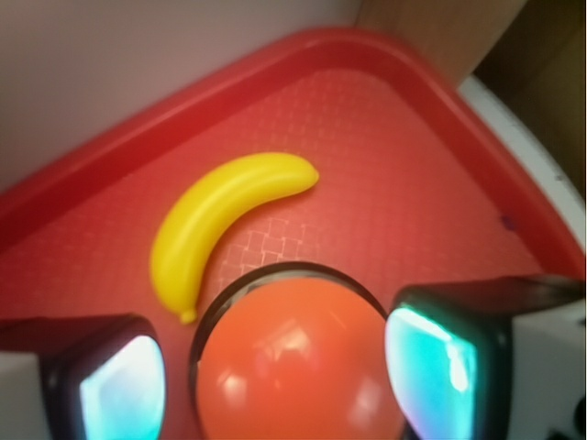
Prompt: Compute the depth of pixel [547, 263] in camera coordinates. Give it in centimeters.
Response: 14.7 cm

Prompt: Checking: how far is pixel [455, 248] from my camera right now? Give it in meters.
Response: 0.153 m

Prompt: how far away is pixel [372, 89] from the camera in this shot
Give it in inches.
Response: 6.9 in

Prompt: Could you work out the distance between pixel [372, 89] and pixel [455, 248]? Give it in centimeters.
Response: 10.2 cm

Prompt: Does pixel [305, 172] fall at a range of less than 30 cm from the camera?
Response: yes

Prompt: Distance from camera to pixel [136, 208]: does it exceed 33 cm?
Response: no

